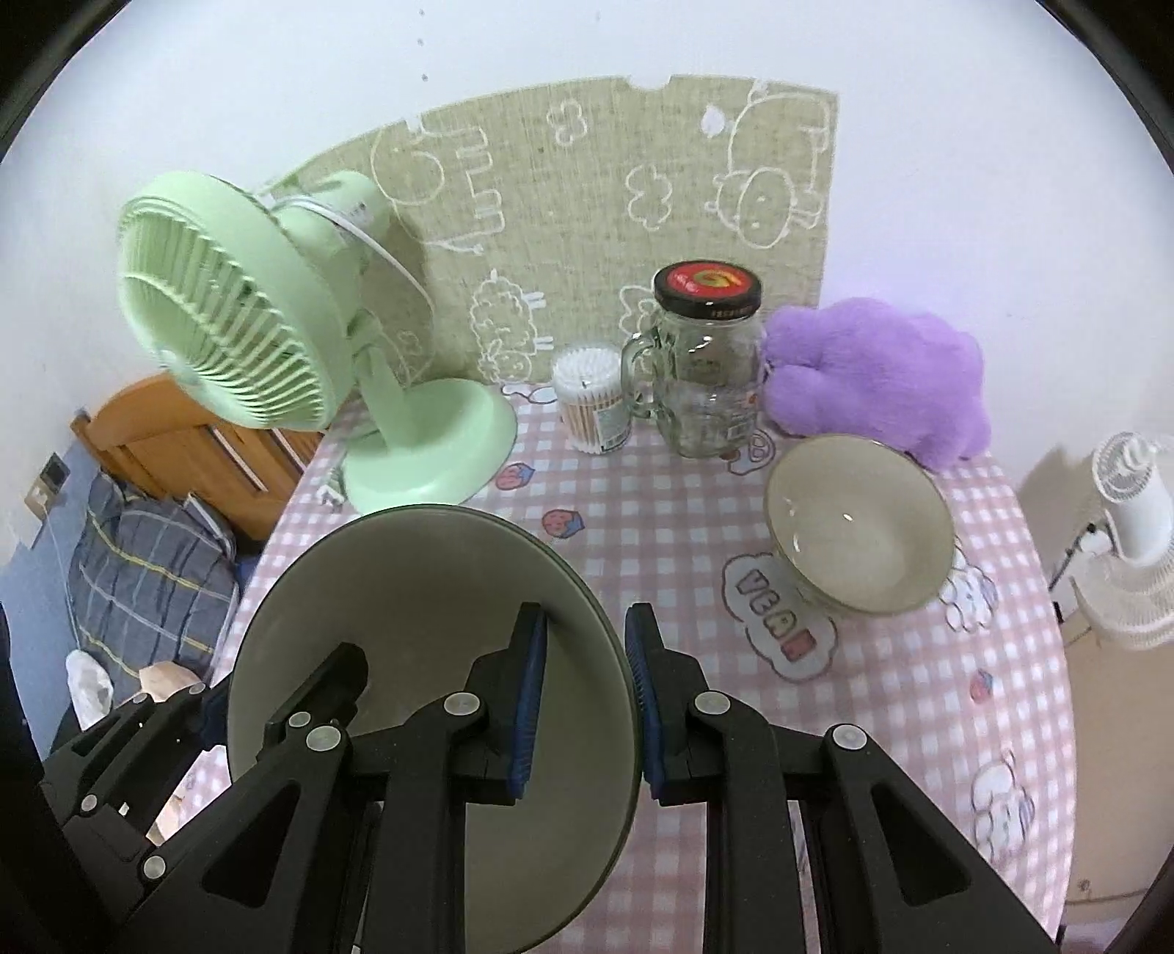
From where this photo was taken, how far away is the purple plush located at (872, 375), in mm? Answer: 286 millimeters.
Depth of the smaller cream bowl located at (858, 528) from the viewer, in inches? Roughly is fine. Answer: 10 inches.
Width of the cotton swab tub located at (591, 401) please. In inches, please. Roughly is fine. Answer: 2 inches.
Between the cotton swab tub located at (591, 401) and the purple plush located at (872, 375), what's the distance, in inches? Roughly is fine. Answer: 9 inches.
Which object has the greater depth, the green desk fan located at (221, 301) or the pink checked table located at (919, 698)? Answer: The pink checked table.
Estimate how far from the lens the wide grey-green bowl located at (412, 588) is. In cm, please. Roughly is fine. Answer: 14 centimeters.
